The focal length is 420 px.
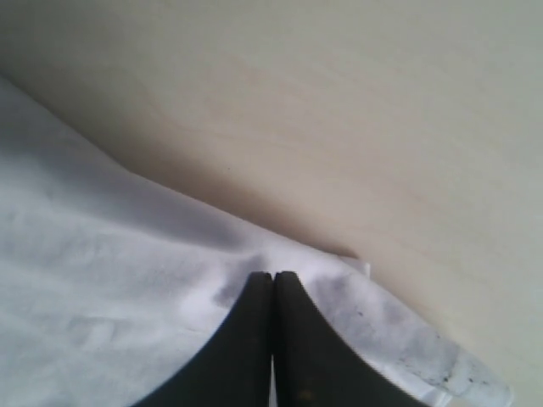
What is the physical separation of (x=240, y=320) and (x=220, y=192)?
0.090 m

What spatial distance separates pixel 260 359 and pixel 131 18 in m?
0.137

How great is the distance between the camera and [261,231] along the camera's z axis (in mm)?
165

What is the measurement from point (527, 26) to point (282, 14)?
0.268ft

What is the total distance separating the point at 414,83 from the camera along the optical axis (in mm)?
150

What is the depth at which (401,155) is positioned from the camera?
0.516 feet

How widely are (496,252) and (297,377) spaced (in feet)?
0.404

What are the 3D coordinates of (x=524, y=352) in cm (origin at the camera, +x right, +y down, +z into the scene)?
(10.2, 6.7, 16.9)

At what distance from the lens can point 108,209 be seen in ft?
0.551

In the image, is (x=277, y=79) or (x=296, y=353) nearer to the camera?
(x=296, y=353)

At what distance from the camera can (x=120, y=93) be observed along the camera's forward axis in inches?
6.68

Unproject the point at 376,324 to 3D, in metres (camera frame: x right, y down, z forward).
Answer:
(0.042, 0.055, 0.167)

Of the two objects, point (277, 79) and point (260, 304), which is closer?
point (260, 304)

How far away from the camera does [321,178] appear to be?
0.165 m

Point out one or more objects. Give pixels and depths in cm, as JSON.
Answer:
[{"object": "cloth", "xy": [103, 289], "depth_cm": 17.4}]

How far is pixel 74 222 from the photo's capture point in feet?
0.553

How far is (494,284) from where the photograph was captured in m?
0.164
